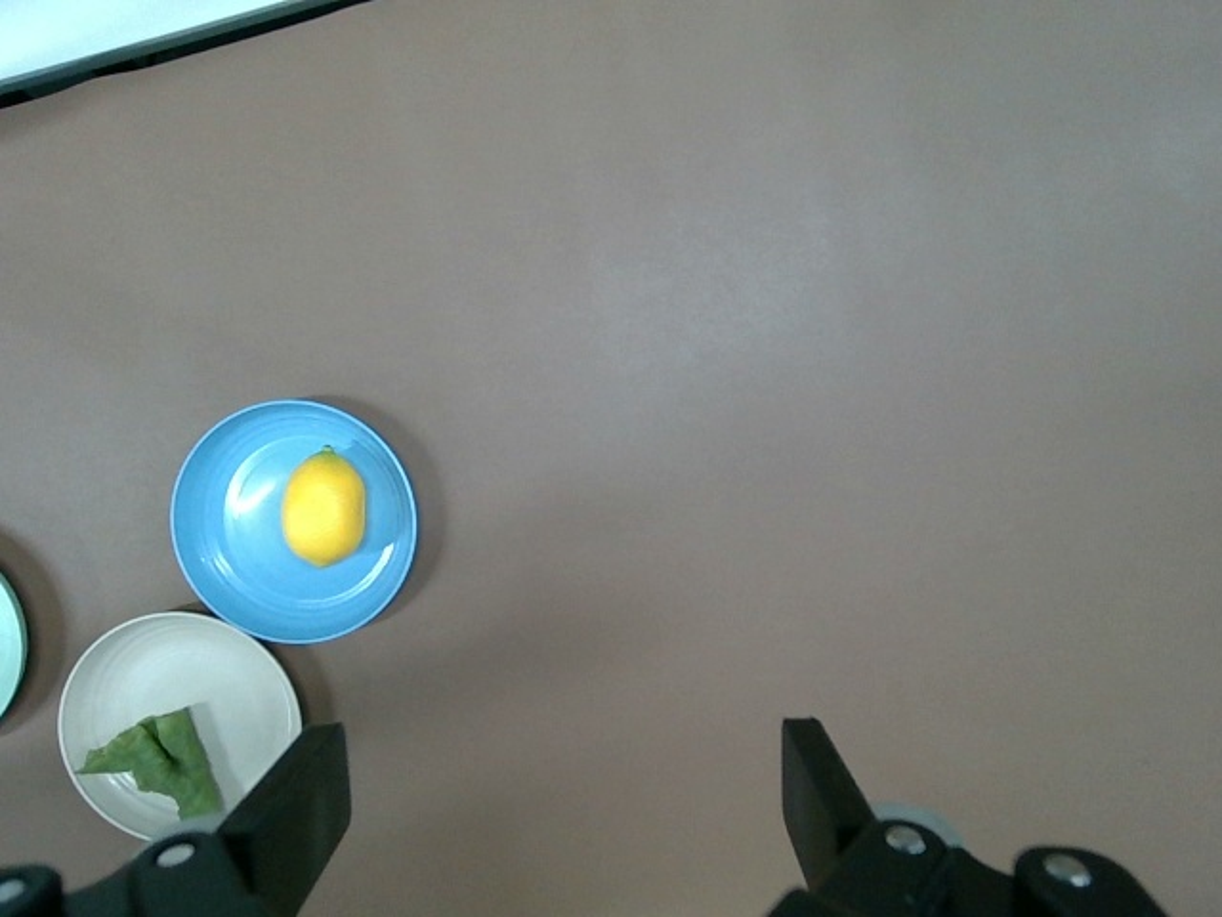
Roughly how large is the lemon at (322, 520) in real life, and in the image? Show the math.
Real size: about 8.8 cm
Edge pixels: (322, 451), (322, 566)
Size in pixels = 566 - 451 = 115 px
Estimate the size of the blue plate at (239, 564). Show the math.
Real size: about 19.8 cm
Edge pixels: (170, 522), (417, 522)
Size in pixels = 417 - 170 = 247 px
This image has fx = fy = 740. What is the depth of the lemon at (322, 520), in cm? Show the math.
Distance = focal length * real size / size in pixels = 740 * 8.8 / 115 = 56.6 cm
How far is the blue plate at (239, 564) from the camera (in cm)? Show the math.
Distance = focal length * real size / size in pixels = 740 * 19.8 / 247 = 59.3 cm
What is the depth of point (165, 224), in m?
0.60
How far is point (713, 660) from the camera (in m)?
0.62
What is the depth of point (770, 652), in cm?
62.5
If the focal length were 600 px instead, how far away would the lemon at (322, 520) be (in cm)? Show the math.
Distance = focal length * real size / size in pixels = 600 * 8.8 / 115 = 45.9 cm
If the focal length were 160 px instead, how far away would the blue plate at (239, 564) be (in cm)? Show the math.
Distance = focal length * real size / size in pixels = 160 * 19.8 / 247 = 12.8 cm
